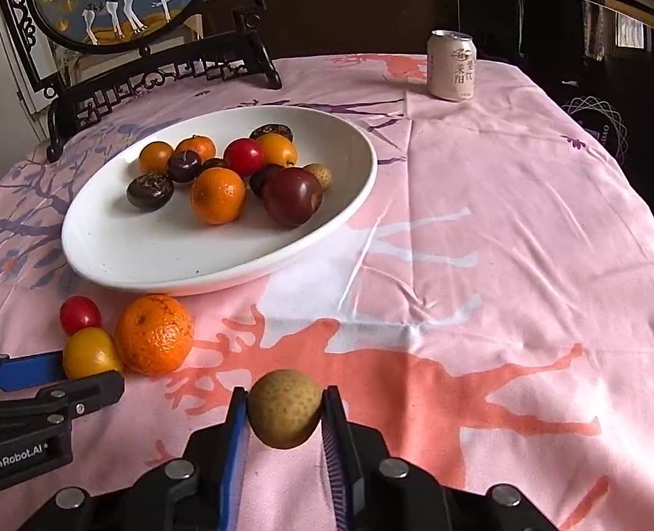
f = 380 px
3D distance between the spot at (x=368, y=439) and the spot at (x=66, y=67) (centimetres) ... 179.5
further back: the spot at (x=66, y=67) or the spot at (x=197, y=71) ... spot at (x=66, y=67)
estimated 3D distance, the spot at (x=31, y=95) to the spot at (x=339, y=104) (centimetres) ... 141.8
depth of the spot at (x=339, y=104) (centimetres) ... 43.1
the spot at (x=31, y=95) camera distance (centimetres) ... 103.9
